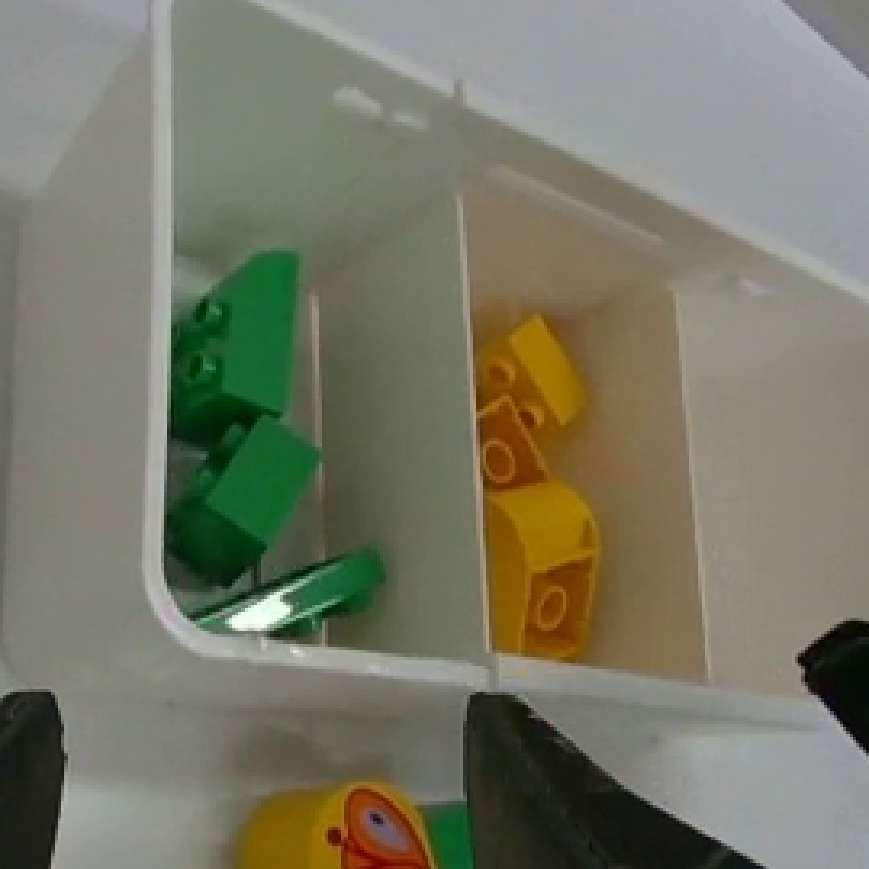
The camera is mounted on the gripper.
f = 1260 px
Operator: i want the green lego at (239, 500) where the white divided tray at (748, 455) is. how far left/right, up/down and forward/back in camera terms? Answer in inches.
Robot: right 6.6 inches, up 1.0 inches and forward 5.4 inches
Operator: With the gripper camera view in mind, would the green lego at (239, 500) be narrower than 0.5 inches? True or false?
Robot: false
